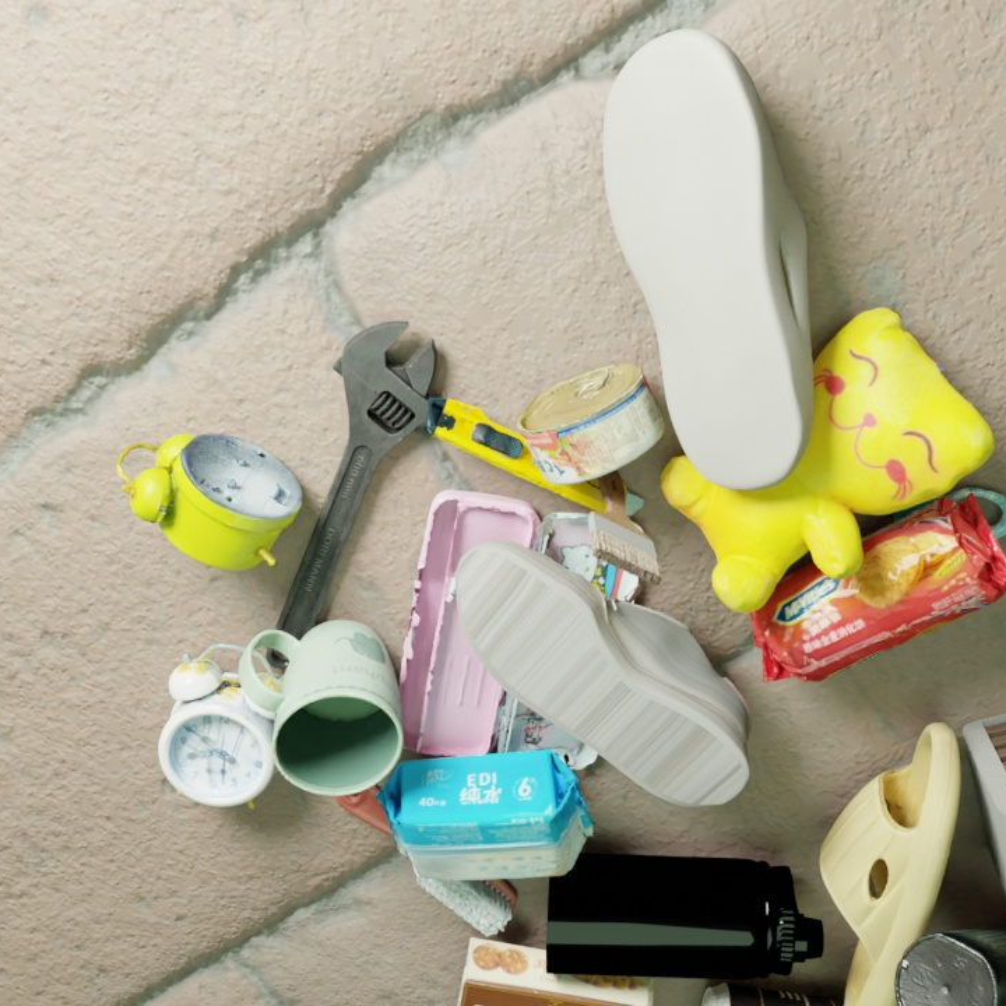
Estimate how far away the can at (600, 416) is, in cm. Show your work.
Edges: (531, 454), (655, 399)
Physical size parallel to the image plane ≈ 8.5 cm
Size in pixels = √((655 − 531)² + (454 − 399)²) = 136 px
Focal length ≈ 1280 px
Distance = focal length × physical size / size in pixels = 1280 × 8.5 / 136 = 80.0 cm
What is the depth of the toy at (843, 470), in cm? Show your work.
Edges: (715, 594), (965, 399)
Physical size parallel to the image plane ≈ 20.0 cm
Size in pixels = √((965 − 715)² + (594 − 399)²) = 317 px
Distance = focal length × physical size / size in pixels = 1280 × 20.0 / 317 = 80.8 cm
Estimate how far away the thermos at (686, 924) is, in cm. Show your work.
Edges: (547, 915), (822, 924)
Physical size parallel to the image plane ≈ 20.2 cm
Size in pixels = √((822 − 547)² + (924 − 915)²) = 275 px
Distance = focal length × physical size / size in pixels = 1280 × 20.2 / 275 = 94.0 cm
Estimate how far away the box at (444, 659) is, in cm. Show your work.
Edges: (511, 497), (465, 755)
Physical size parallel to the image plane ≈ 18.2 cm
Size in pixels = √((511 − 465)² + (755 − 497)²) = 262 px
Distance = focal length × physical size / size in pixels = 1280 × 18.2 / 262 = 88.9 cm
